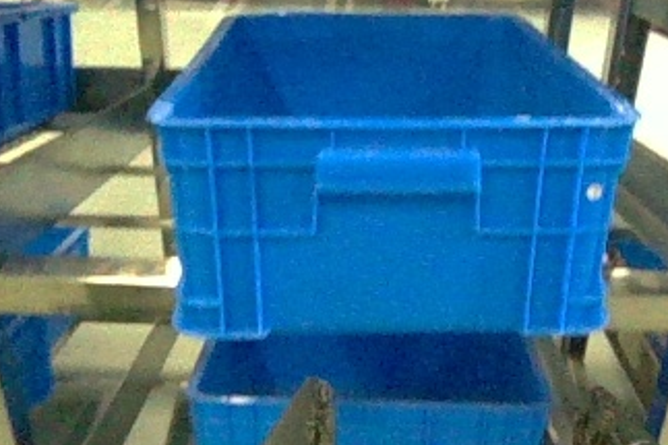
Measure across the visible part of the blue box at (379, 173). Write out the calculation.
True size ≈ 30.1 cm
Endpoints: (171, 177), (622, 170)
Size in the image = √((622 − 171)² + (177 − 170)²) = 451 px
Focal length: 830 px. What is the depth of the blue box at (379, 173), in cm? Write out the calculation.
Distance = focal length × true size / size in the image = 830 × 30.1 / 451 = 55.4 cm
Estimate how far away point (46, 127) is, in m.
1.221
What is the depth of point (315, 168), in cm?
52.9
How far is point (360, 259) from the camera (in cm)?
57.0
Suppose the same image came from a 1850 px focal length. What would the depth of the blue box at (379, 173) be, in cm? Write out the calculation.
Distance = focal length × true size / size in the image = 1850 × 30.1 / 451 = 123.5 cm
